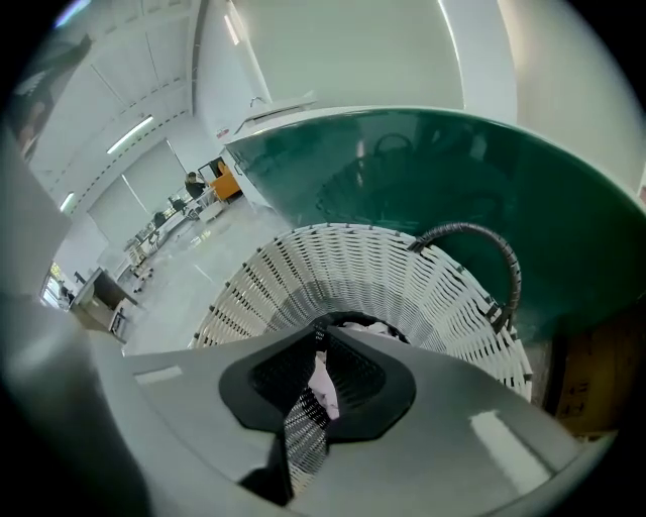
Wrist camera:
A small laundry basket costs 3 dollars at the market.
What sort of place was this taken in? A large, bright indoor room
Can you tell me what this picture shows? A wide-angle view from a gripper shows a white woven basket with a dark handle beside a glossy green curved surface, with a large bright room in the background.
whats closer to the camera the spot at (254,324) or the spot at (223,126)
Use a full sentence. Comparing the spot at (254,324) with the spot at (223,126), the nearer to the camera is the spot at (254,324).
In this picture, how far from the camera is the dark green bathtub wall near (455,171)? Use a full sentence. Measured from the camera, the dark green bathtub wall near (455,171) is 0.100m away.
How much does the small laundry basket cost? 3 dollars
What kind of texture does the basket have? It has an open, woven texture made of pale strips.
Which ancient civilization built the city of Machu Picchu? The Inca
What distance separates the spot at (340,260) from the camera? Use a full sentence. The spot at (340,260) sits 0.284m from the camera.
